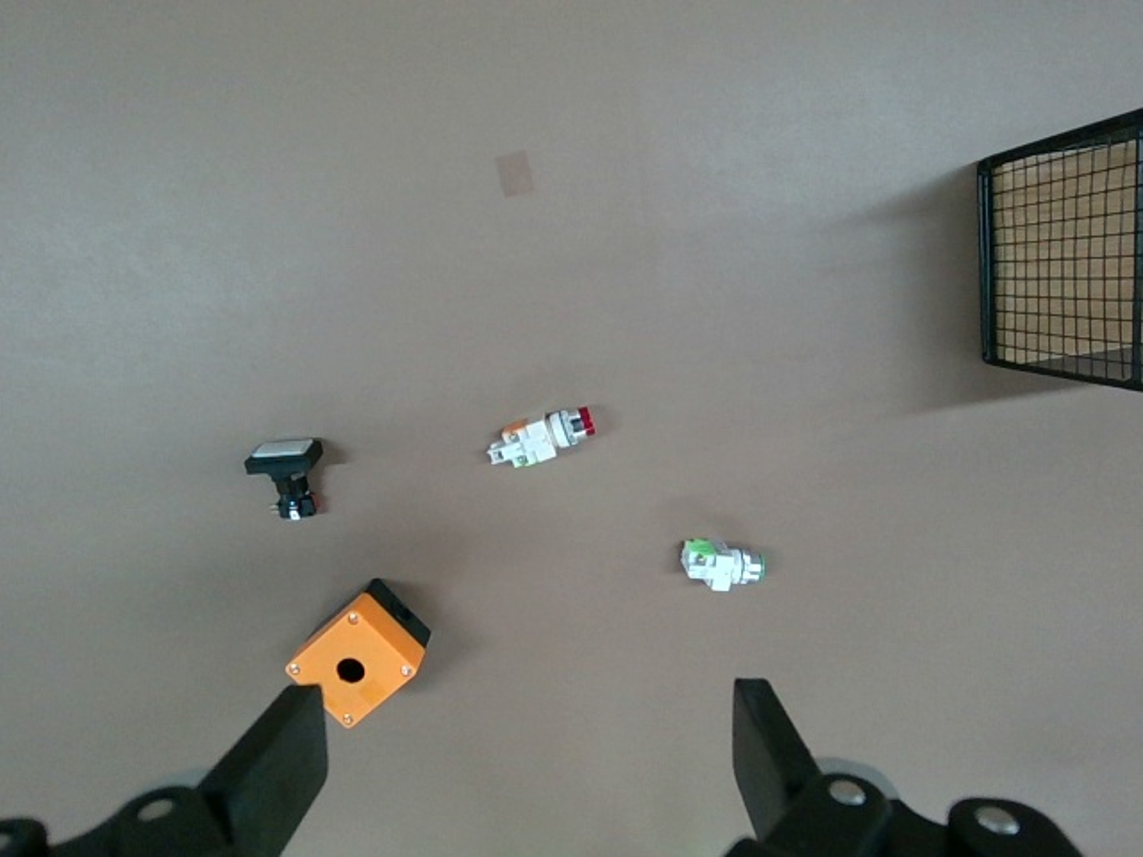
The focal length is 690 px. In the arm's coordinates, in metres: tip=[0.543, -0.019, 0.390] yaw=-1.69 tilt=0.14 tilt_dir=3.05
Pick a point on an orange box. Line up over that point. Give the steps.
Orange box: pixel (363, 656)
Where the gripper would land: (562, 403)
Gap right in the picture ~ -0.156 m
Gap up in the picture ~ -0.184 m
Picture right, in the arm's axes = (cos(yaw), sin(yaw)) = (cos(-1.69), sin(-1.69)) = (-0.119, -0.993)
Picture up, in the arm's axes = (-sin(yaw), cos(yaw)) = (0.993, -0.119)
Move = gap right * picture right + gap up * picture up = -0.156 * (-0.119, -0.993) + (-0.184) * (0.993, -0.119) = (-0.164, 0.177) m
Goal = tip + move = (0.543, -0.019) + (-0.164, 0.177) = (0.379, 0.158) m
Distance to move = sqrt((-0.164)**2 + 0.177**2) = 0.241 m
Lined up before moving (within 0.02 m)? 0.241 >= 0.02, so no
